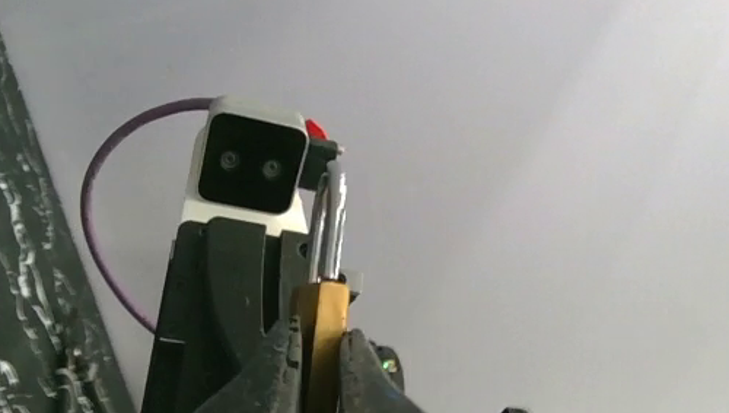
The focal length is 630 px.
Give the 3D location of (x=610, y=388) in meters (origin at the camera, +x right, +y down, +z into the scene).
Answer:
(0.321, 0.239, 0.821)

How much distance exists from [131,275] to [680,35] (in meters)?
0.672

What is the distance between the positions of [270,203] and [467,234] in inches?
20.11

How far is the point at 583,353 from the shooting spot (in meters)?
0.802

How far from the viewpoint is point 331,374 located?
0.127 meters

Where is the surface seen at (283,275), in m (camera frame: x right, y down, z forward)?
(-0.030, 0.026, 0.232)

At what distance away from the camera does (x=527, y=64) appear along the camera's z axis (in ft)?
2.360

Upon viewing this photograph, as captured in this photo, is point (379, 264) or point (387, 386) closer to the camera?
point (387, 386)

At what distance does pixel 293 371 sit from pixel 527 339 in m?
0.729

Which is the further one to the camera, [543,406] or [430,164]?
[543,406]

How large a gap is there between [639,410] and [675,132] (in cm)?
36.8

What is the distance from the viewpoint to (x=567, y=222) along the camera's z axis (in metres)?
0.755

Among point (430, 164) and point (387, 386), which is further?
point (430, 164)

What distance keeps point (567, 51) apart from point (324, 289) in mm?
648

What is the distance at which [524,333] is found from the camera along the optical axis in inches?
31.06

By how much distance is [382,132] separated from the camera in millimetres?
731

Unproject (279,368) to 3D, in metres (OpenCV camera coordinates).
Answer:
(-0.015, 0.029, 0.109)

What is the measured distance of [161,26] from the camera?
0.687 m

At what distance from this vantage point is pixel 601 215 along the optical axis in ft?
2.474

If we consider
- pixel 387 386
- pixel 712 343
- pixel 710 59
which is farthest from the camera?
pixel 712 343

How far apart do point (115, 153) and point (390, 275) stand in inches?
13.68

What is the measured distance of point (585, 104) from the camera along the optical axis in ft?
2.382

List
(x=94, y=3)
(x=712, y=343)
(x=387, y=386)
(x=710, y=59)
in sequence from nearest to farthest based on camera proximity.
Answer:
(x=387, y=386) → (x=94, y=3) → (x=710, y=59) → (x=712, y=343)
